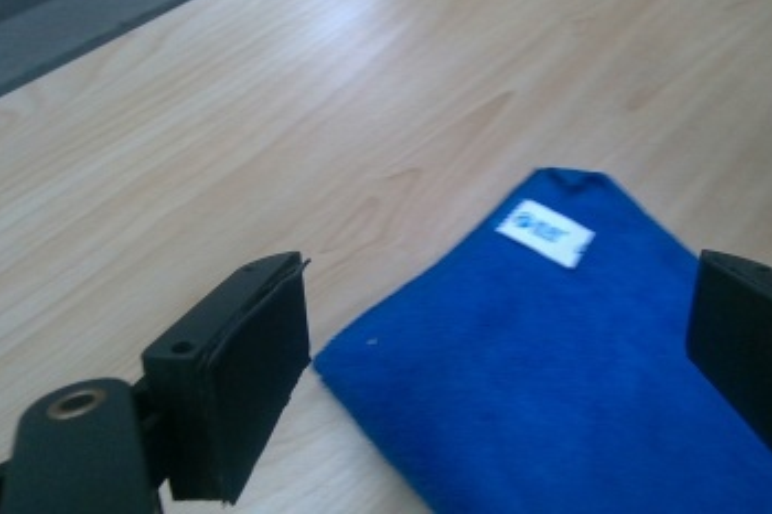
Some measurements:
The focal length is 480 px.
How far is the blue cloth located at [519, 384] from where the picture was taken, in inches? 7.2 in.
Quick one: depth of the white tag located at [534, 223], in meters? 0.212 m.
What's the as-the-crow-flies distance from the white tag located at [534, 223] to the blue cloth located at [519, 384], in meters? 0.070 m.
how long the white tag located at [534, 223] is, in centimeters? 3.4 cm.
